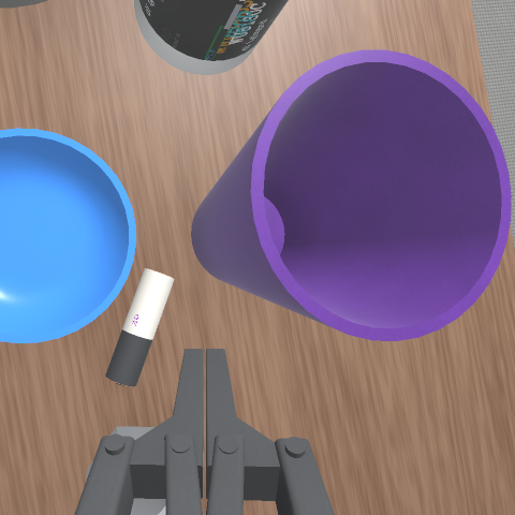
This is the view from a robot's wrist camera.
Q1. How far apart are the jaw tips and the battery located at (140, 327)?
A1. 6.0 centimeters from the fingertips.

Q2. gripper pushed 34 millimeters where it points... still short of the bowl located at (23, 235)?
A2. yes

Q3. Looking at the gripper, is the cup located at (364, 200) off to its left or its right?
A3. My answer: right.

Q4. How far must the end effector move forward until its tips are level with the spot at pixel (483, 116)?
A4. The spot at pixel (483, 116) is 1.3 centimeters ahead.

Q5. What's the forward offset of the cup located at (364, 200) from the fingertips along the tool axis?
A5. Roughly 4.8 centimeters.

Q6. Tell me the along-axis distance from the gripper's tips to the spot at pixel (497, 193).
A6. Approximately 0.5 centimeters.

